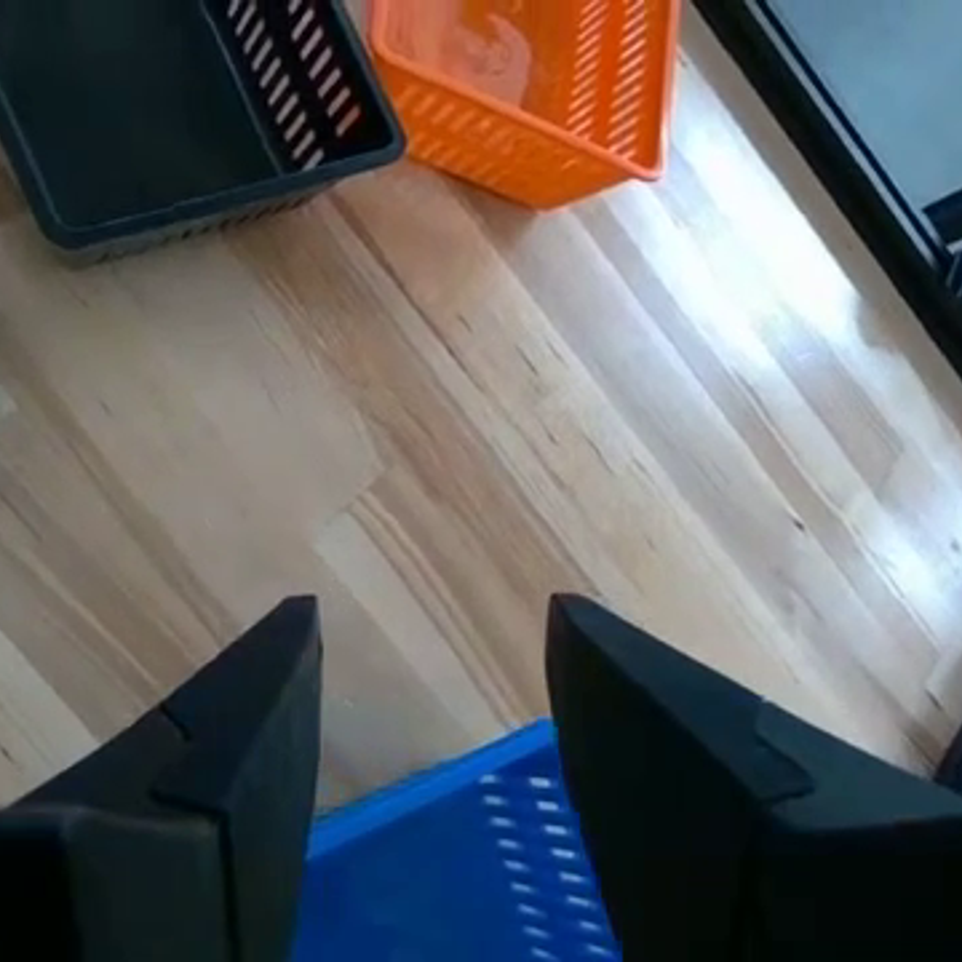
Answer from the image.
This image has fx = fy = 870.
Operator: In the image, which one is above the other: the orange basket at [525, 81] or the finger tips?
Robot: the orange basket at [525, 81]
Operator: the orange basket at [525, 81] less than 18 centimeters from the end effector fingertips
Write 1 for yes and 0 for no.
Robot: 0
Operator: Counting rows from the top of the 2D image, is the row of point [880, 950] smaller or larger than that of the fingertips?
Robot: larger
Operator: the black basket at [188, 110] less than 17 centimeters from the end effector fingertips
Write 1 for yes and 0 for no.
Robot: 0
